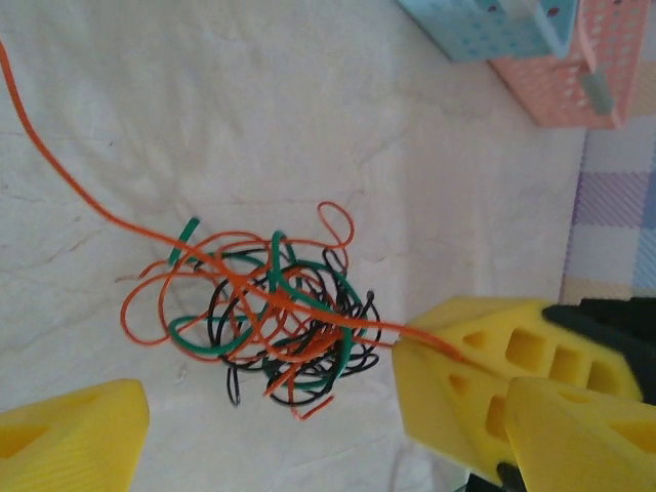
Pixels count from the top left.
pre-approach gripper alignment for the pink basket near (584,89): 23.0cm to the right, 4.4cm up
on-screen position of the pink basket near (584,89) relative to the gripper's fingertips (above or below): above
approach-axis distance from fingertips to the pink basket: 30.6cm
